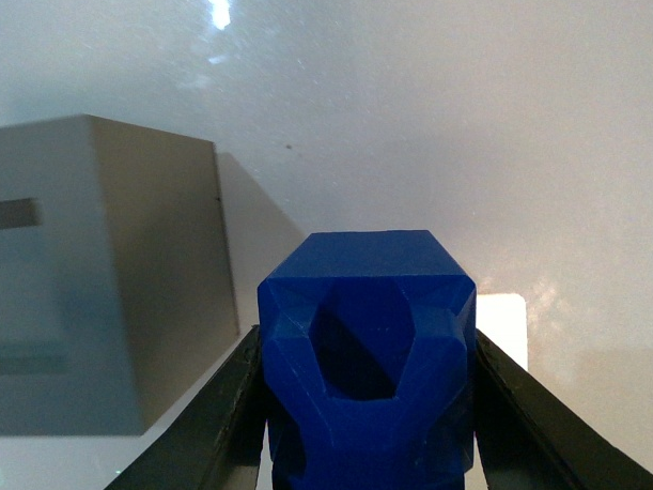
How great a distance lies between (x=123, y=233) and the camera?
125 mm

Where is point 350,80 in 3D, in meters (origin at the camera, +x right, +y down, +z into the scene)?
(0.010, -0.072, 0.186)

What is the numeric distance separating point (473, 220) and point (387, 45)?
0.276 feet

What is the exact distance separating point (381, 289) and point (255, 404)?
0.033 meters

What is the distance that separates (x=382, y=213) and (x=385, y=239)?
6.0 cm

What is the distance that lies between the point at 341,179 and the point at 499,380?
127 mm

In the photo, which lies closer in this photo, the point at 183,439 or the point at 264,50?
the point at 183,439

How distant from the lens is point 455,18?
0.576 feet

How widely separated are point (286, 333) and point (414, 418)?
0.026m

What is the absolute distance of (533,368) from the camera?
18.6 cm

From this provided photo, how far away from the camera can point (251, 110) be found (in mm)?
194

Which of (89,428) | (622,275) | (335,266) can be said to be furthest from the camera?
(622,275)

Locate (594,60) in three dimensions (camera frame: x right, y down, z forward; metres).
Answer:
(0.108, -0.074, 0.169)

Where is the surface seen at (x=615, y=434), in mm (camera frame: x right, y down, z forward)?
(127, 84, 183)

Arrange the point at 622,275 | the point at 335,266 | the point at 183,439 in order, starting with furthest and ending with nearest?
1. the point at 622,275
2. the point at 335,266
3. the point at 183,439

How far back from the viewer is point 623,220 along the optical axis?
0.174 metres

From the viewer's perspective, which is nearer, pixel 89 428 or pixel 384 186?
pixel 89 428

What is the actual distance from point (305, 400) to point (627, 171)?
172 mm

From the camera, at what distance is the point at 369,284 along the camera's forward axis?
3.35 inches

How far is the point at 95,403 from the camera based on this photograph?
0.399 ft

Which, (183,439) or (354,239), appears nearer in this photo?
(183,439)

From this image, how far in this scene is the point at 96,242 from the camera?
0.118 metres

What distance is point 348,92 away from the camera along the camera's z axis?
0.611 ft
